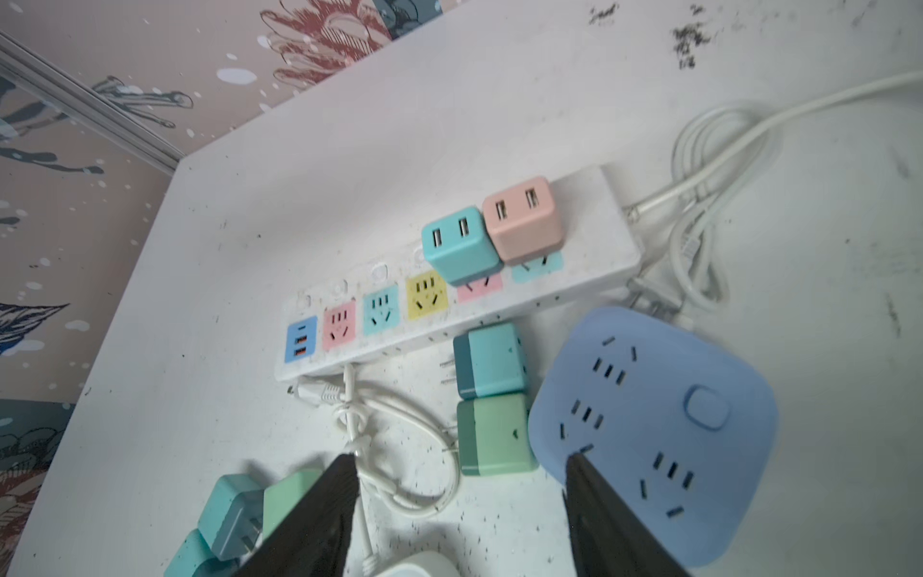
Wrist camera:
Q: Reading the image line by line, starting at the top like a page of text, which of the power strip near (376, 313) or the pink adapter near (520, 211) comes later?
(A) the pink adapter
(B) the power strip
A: B
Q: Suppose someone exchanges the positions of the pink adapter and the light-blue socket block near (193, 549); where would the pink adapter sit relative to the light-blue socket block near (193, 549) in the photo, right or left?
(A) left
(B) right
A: A
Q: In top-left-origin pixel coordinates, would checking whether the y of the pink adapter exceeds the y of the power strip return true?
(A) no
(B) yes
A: A
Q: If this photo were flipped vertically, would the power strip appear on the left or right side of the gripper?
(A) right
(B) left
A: B
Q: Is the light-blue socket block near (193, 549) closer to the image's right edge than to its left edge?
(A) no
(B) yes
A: A
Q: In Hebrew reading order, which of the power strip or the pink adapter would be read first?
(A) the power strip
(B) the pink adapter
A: B
